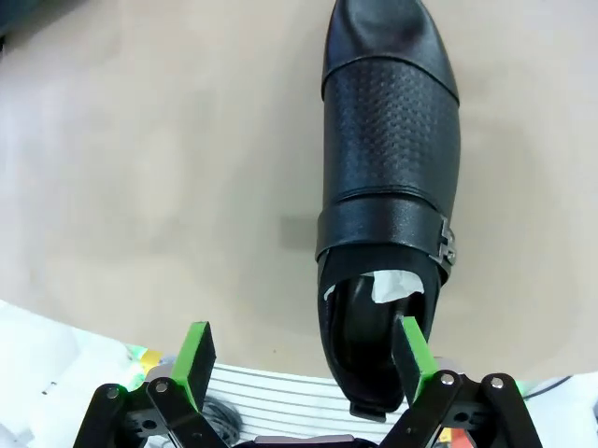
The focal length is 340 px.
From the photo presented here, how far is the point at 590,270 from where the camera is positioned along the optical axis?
0.211 m

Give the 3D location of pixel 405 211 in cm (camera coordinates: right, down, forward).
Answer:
(5.1, -0.9, 15.5)

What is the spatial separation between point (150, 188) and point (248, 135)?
0.105m

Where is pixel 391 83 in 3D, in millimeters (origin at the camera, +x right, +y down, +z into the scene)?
(48, -77, 162)

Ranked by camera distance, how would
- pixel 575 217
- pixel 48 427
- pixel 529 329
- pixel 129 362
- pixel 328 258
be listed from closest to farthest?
1. pixel 328 258
2. pixel 575 217
3. pixel 529 329
4. pixel 48 427
5. pixel 129 362

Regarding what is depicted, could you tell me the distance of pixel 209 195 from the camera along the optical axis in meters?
0.268

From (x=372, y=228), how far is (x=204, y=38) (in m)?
0.189

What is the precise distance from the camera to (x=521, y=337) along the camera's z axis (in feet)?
0.816

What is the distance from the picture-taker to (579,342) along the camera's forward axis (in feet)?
0.772

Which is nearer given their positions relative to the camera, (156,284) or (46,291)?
(156,284)

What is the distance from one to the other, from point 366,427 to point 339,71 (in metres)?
0.562

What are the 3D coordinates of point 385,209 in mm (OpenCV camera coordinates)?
(41, -10, 157)

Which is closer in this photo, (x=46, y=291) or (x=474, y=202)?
(x=474, y=202)

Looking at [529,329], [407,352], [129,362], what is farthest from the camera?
[129,362]

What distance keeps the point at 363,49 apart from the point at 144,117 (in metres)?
0.188

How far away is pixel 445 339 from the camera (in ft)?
0.876

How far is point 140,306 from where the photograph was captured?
337 mm

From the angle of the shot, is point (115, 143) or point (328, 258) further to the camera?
point (115, 143)

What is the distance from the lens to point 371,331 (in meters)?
0.173

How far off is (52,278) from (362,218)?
423mm

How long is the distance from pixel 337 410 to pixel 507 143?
489 mm

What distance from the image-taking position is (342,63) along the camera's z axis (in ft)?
0.569

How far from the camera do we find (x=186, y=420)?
0.251 feet
